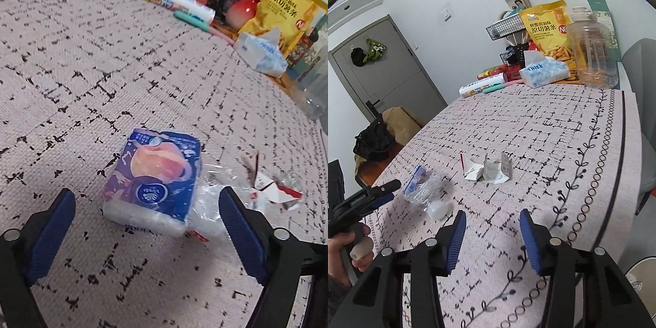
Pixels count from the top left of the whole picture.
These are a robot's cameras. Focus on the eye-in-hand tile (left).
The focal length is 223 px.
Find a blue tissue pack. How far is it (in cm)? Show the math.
Position in the image: (153, 179)
Edges: (112, 172), (196, 188)
Apparent size = √((196 - 112)² + (188 - 172)²) = 86 px
True size ≈ 5.6 cm
Depth = focal length · true size / apparent size = 223 · 5.6 / 86 = 14.5 cm
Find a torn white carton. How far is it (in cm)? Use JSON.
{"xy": [272, 190], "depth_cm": 21.3}
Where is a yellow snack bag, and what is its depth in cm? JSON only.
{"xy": [285, 6], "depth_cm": 47.8}
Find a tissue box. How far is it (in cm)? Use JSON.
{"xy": [263, 52], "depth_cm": 40.8}
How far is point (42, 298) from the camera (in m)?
0.090
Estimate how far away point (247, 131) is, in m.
0.275
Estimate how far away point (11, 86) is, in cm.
17.1
